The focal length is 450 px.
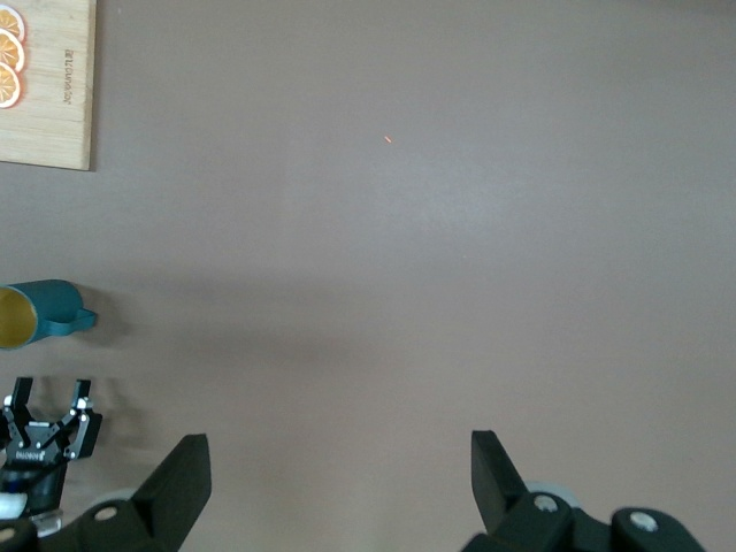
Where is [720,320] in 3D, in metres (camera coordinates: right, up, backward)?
(0.507, -0.062, -0.639)

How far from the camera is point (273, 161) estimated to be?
2.026 ft

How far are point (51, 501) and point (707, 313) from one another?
930 mm

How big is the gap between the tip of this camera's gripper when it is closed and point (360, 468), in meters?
0.55

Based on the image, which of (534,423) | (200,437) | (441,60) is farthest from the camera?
(534,423)

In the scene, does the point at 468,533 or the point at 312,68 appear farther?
the point at 468,533

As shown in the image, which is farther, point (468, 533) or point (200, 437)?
point (468, 533)

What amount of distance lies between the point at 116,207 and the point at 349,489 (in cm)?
53.5

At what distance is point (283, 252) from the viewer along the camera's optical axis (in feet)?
2.07

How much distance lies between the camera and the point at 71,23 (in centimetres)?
58.4

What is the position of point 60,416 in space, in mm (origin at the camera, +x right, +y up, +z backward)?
(-467, -209, -663)

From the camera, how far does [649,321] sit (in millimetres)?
640

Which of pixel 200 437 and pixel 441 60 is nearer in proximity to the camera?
pixel 200 437

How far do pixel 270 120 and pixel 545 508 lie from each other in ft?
1.98

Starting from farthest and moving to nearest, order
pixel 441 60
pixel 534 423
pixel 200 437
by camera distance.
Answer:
pixel 534 423 → pixel 441 60 → pixel 200 437

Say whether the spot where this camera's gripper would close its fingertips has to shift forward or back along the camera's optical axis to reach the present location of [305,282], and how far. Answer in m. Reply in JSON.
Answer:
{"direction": "forward", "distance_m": 0.473}

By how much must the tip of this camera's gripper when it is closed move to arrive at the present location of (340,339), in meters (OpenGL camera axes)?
(-0.032, -0.030, -0.482)

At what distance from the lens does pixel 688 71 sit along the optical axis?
23.57 inches

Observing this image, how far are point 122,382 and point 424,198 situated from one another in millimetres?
519

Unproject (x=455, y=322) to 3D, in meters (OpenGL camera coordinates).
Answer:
(0.123, -0.064, -0.642)

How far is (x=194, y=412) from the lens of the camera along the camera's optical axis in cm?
66.0

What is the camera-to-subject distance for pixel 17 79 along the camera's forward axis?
58.8 centimetres

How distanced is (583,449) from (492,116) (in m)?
0.51

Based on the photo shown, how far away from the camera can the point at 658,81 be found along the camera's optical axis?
60.0cm

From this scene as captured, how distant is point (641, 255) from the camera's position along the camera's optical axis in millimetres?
629

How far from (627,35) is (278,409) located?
2.345 feet

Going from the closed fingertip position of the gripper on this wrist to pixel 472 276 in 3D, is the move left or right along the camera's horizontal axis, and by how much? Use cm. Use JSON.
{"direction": "right", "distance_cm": 15.5}
